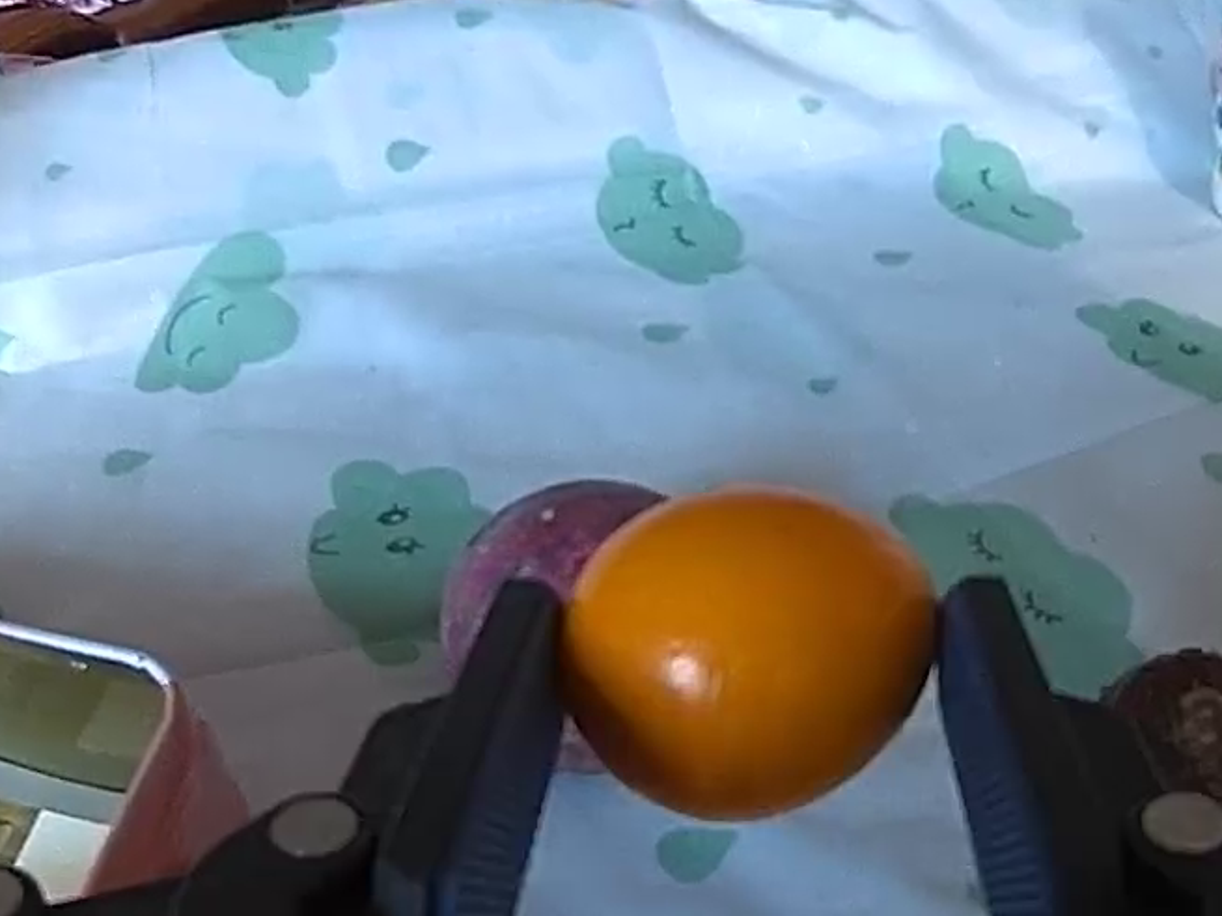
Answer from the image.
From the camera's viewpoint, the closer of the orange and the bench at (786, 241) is the orange.
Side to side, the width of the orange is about 4 centimetres.
